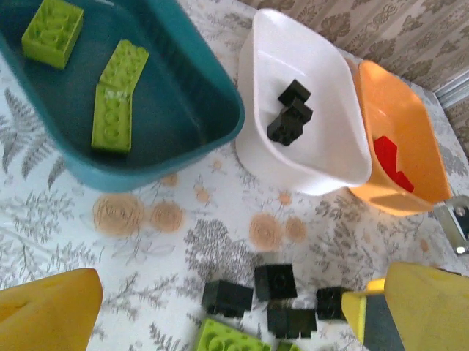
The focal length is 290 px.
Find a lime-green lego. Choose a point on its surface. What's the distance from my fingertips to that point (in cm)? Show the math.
Where the fingertips would meet: at (242, 280), depth ≈ 9.4 cm
Lime-green lego: at (111, 135), depth ≈ 25.2 cm
Forward = object depth − fingertip depth = 25.2 − 9.4 = 15.8 cm
Right of the fingertips ≈ -11.3 cm
Down from the fingertips ≈ -7.0 cm
Total distance = √(forward² + right² + down²) = √(15.8² + (-11.3)² + (-7.0)²) = 20.6 cm
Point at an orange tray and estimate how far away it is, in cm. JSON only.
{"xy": [394, 113], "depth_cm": 52.4}
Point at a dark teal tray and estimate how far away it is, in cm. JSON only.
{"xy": [187, 112], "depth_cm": 31.2}
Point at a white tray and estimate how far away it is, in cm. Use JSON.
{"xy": [330, 159], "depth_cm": 38.7}
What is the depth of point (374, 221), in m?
0.399
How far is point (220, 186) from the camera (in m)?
0.300
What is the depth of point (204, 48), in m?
0.279
